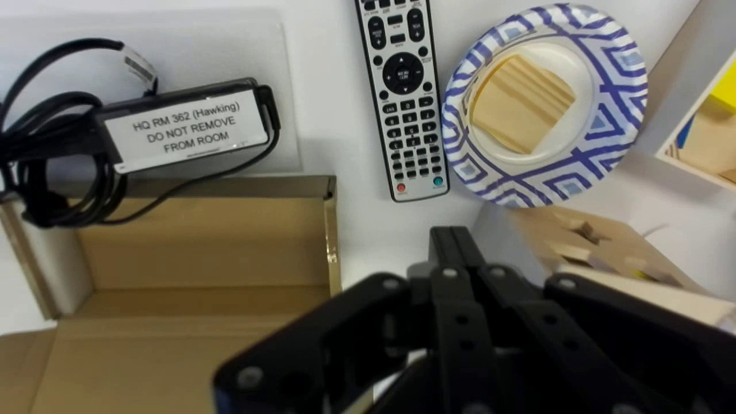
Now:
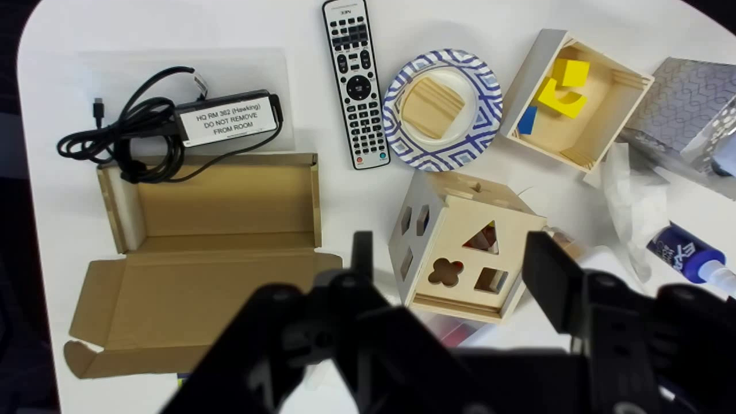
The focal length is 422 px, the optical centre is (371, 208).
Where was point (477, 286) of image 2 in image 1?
hidden
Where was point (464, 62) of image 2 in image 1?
[588, 27]
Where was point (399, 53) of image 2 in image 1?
[475, 13]
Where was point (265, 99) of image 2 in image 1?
[248, 94]
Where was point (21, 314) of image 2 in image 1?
hidden
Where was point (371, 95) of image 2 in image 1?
[424, 86]
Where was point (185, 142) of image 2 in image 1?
[118, 166]
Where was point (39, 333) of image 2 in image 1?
hidden
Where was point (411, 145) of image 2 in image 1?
[485, 166]
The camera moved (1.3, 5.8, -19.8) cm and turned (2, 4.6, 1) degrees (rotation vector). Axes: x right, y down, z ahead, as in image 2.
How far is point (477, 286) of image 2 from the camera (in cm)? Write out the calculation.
Same point in image 1: hidden, so can't triangulate
Depth by eye ≈ 54.7 cm
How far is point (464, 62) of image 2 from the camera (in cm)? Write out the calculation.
Same point in image 1: (588, 27)
Lens distortion: small
Without the rotation = (588, 27) rotated by (-2, -4.6, -1) degrees = (541, 47)
Disparity in x = 541 - 464 = 77 px
Pixels from centre = 541 - 371 = 170 px
Depth = (focal length × move right - pixels from centre × move ahead) / disparity = (422 × 1.3 - 170 × (-19.8)) / 77 = (548.6 - (-3366)) / 77 = 3914.6 / 77 = 50.8 cm
